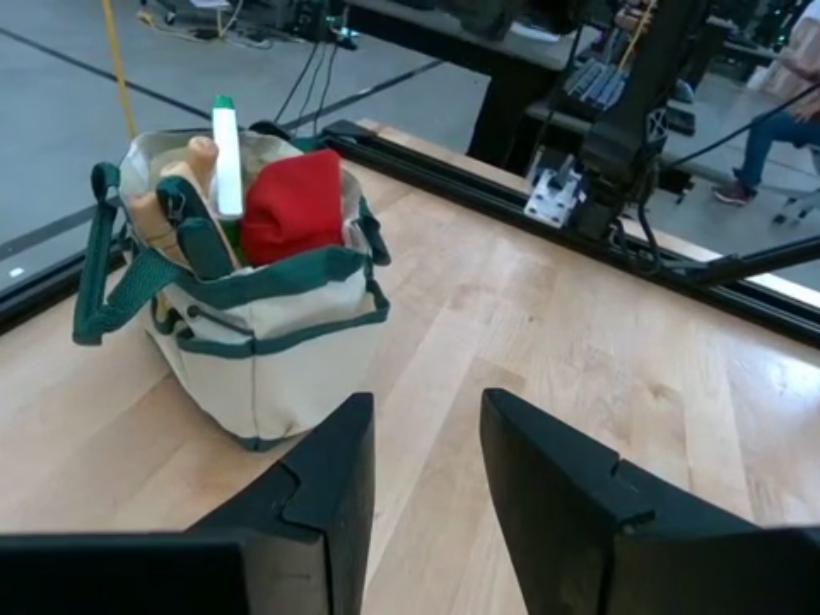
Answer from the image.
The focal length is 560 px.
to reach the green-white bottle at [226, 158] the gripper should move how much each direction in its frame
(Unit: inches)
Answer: left by 3.8 inches, up by 1.2 inches, forward by 9.4 inches
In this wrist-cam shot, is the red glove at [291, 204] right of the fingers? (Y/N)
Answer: N
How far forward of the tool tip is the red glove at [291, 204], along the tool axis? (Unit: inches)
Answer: roughly 9.1 inches
